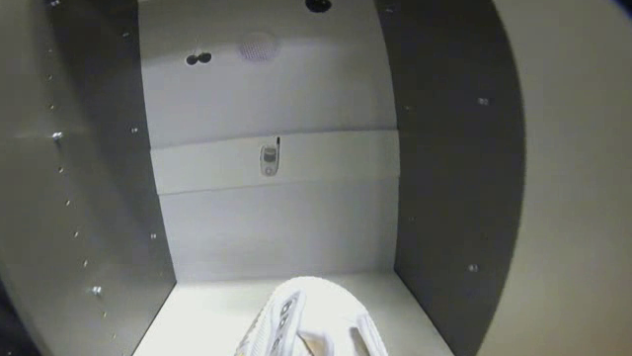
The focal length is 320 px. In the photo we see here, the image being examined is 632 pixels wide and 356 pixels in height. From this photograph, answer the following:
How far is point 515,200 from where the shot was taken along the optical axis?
208 millimetres

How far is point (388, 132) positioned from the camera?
1.463ft

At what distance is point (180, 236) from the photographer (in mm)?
447

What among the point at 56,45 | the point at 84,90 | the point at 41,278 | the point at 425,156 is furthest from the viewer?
the point at 425,156

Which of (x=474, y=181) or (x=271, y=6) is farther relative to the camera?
(x=271, y=6)

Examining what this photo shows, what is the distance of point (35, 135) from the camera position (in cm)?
17.5

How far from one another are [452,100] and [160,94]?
0.365 m

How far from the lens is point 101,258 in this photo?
0.249 m

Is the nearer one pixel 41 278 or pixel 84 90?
pixel 41 278

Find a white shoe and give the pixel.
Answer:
(327, 352)

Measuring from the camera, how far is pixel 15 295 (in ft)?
0.418

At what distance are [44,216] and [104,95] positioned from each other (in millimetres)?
182

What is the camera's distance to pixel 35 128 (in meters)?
0.175

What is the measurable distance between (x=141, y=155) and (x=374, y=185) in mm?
325

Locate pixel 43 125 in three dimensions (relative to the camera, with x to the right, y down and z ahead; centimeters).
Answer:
(-20.6, -6.2, 18.7)

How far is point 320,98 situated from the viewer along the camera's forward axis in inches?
17.04

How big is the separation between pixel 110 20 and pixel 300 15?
0.820 feet

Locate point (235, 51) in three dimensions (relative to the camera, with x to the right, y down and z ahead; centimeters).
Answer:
(-9.9, -20.4, 40.8)
